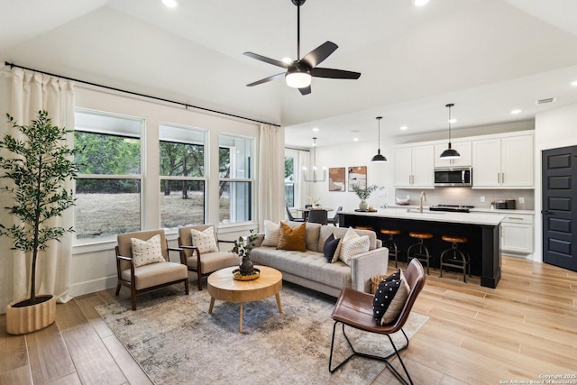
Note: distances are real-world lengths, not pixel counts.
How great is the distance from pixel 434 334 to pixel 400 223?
2.81m

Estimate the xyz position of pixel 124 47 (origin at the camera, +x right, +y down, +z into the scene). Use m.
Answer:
(-2.35, -2.08, 3.91)

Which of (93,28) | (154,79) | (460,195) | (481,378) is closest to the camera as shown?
(481,378)

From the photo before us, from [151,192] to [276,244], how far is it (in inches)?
86.0

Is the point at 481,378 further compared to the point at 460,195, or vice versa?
the point at 460,195

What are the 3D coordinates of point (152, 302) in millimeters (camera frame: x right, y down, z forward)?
(-1728, 1401, 3475)

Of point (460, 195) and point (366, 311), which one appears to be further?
point (460, 195)

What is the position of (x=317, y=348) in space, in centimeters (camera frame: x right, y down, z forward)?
(26, 140, 245)

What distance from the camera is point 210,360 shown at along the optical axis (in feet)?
7.55

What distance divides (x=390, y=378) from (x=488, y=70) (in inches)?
156

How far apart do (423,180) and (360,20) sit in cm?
470

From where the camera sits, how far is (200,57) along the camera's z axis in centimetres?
467

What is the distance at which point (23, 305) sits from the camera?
2.84 metres

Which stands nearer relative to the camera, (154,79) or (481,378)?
(481,378)

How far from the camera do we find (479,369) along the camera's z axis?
2172 mm

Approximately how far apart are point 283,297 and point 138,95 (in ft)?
12.0

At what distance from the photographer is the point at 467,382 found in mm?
2021

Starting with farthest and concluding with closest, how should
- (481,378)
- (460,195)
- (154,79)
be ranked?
(460,195) → (154,79) → (481,378)

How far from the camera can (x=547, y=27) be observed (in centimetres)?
317

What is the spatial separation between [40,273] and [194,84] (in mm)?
3520

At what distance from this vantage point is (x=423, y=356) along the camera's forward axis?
2334 millimetres

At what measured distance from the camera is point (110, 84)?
3.88 m

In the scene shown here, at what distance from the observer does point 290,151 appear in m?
9.46
